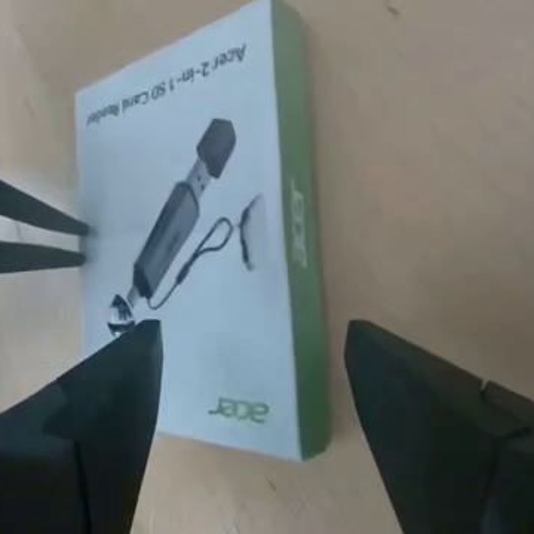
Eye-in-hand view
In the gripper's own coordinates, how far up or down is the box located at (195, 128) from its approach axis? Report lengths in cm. 4.5 centimeters up
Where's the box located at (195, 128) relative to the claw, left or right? Left
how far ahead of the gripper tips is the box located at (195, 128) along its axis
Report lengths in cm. 4.7 centimeters
